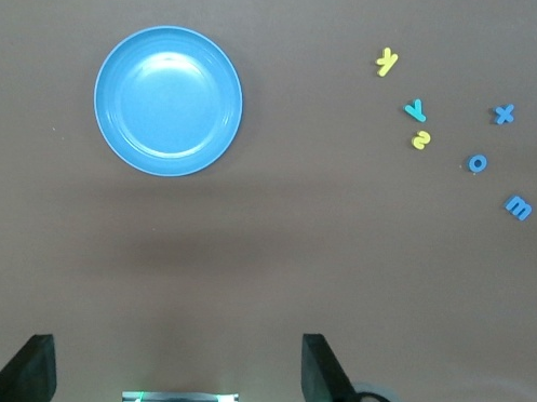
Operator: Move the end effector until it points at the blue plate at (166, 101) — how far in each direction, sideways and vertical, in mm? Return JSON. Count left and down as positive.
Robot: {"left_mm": 45, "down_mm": -141}
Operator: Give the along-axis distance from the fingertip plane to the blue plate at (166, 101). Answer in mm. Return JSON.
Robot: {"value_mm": 422}
